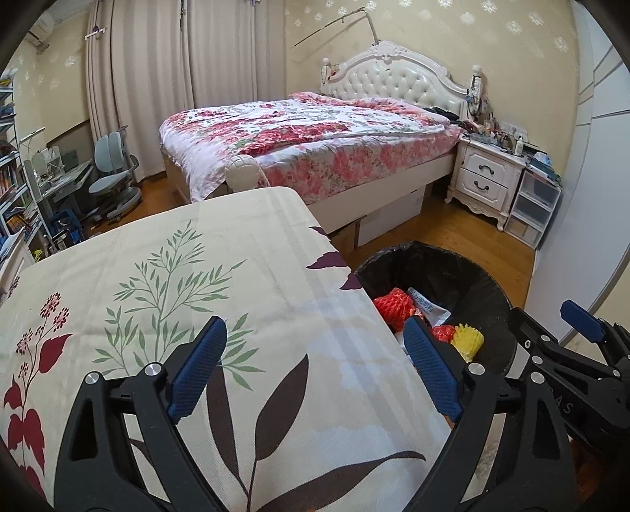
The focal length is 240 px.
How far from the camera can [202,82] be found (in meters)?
2.02

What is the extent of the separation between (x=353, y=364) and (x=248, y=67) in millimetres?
3264

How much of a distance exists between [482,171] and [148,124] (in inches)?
123.72

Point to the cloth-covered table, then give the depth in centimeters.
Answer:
(197, 282), 23.8 centimeters

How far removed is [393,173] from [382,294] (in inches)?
33.51

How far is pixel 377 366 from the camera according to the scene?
0.17m

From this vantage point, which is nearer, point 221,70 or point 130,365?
point 130,365

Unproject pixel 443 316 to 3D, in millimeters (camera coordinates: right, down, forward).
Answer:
(224, 110, 377)

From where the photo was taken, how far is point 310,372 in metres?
0.17

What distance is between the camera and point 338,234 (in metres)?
1.06

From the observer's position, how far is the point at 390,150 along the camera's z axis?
3.137 ft

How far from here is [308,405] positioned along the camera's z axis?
0.489 ft

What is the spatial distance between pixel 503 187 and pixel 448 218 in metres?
0.50

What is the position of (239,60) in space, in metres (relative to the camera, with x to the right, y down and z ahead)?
(-0.920, -2.328, 2.112)

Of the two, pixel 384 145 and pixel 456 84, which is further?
pixel 456 84

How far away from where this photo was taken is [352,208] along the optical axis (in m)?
0.99

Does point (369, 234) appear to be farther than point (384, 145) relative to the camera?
Yes

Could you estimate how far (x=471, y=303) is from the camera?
0.35 meters
